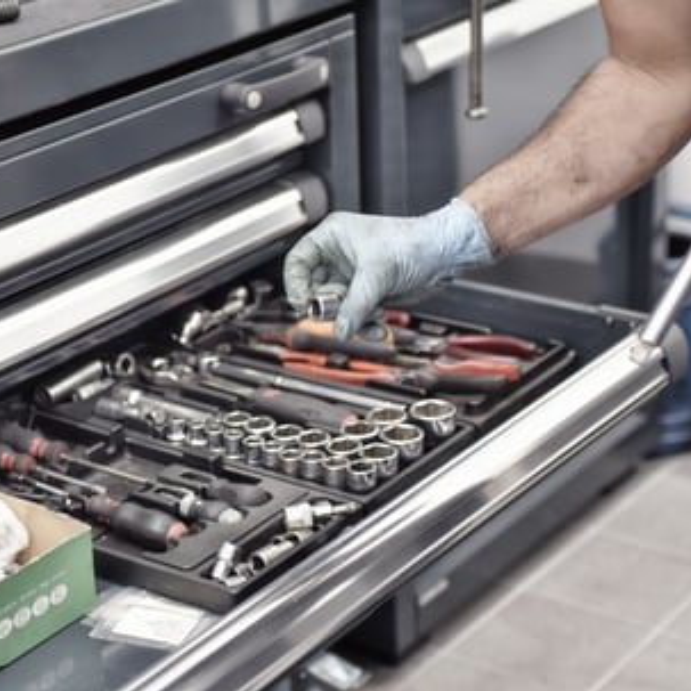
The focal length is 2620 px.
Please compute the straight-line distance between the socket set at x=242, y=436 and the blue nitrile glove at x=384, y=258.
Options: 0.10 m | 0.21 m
0.21 m
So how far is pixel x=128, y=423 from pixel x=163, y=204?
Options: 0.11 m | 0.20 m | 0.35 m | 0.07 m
0.20 m
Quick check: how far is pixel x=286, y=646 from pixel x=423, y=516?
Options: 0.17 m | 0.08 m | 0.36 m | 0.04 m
0.17 m
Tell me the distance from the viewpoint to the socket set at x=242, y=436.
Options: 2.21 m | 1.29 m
2.21 m
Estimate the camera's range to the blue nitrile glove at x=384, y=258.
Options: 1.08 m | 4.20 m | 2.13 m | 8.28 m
2.13 m
